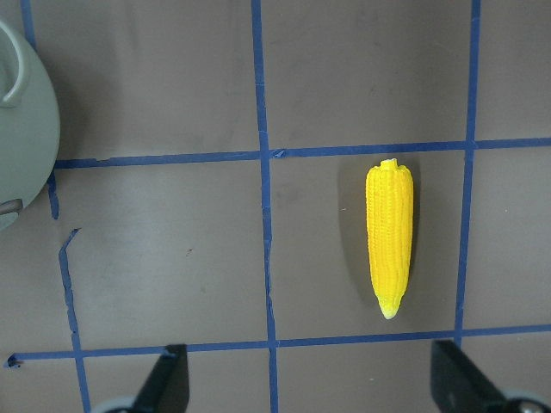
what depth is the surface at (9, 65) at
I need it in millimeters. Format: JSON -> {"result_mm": 338}
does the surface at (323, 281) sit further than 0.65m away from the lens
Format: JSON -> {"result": false}
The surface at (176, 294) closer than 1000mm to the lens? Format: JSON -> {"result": true}
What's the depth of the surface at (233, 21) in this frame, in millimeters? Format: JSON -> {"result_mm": 425}
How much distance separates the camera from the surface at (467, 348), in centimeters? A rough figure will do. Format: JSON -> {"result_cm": 52}
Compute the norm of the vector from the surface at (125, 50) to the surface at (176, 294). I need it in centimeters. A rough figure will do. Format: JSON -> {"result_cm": 29}
